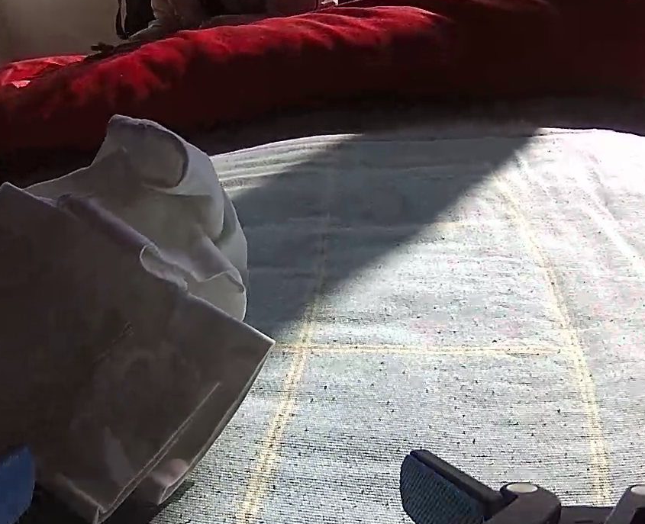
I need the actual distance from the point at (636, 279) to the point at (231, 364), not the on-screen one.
26.7 centimetres.
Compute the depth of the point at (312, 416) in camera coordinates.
26.6 centimetres.
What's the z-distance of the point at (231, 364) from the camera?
24.8 centimetres.
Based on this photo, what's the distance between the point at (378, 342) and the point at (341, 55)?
46.3 centimetres.
